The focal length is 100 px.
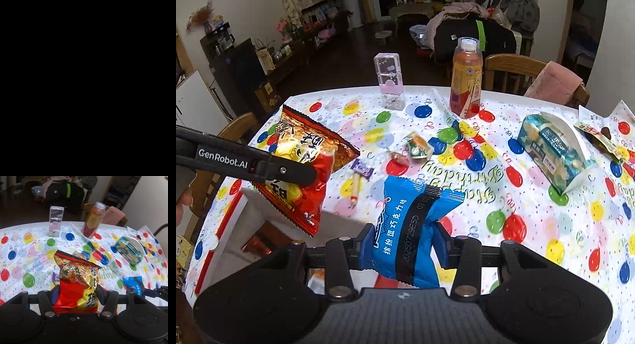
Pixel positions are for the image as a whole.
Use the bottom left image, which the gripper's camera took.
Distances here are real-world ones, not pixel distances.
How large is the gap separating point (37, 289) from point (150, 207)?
1154 millimetres

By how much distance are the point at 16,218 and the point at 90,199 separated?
1577 mm

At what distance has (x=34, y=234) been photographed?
0.396m

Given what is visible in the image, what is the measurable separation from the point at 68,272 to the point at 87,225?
1.137ft

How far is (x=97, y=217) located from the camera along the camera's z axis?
1.248ft

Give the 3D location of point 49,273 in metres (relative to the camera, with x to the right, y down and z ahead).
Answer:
(-0.122, 0.048, 0.324)

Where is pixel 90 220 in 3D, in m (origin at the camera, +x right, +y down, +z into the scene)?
(0.029, -0.173, 0.400)

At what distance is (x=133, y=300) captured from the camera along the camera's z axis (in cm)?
7.5

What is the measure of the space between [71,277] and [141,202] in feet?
3.799

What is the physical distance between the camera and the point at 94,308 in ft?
0.411

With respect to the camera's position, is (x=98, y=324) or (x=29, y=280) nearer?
(x=98, y=324)

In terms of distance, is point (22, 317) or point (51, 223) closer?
point (22, 317)

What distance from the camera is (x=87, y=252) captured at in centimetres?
42.3

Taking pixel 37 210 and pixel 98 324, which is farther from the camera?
pixel 37 210

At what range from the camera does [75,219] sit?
172.2 cm

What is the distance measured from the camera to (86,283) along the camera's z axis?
12.8cm

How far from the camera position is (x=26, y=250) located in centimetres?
34.4

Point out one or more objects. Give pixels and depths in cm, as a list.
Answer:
- balloon-print tablecloth [16,255]: 31.5 cm
